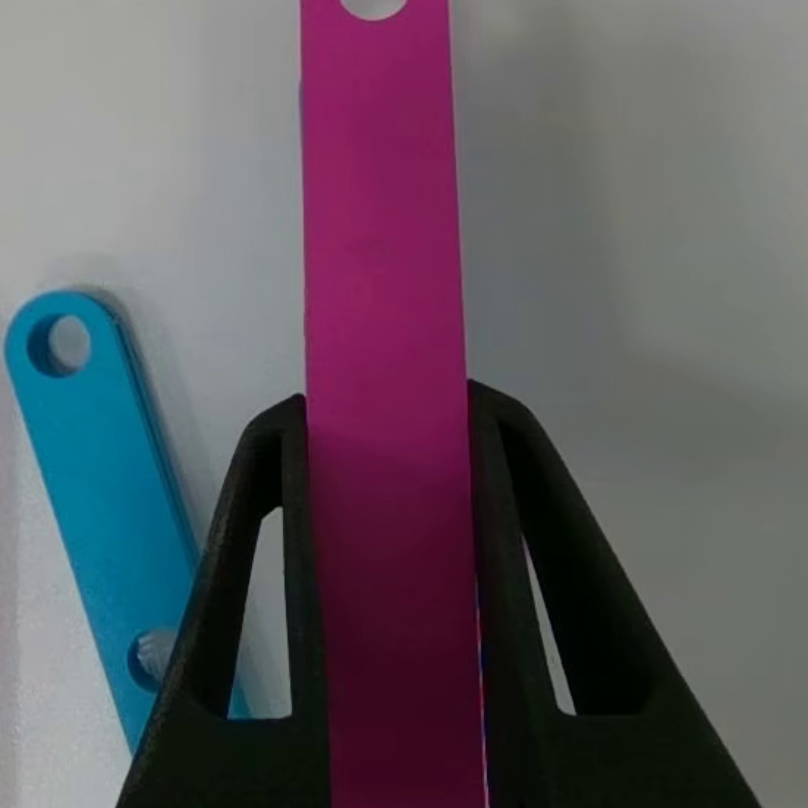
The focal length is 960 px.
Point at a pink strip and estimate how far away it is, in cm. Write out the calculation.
Location: (377, 220)
Opposite edges: (305, 412), (469, 403)
Size in pixels = √((469 − 305)² + (412 − 403)²) = 164 px
True size ≈ 2.1 cm
Depth = focal length × true size ÷ size in pixels = 960 × 2.1 ÷ 164 = 12.3 cm
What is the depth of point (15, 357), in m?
0.147
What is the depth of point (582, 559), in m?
0.101
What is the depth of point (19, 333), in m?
0.147
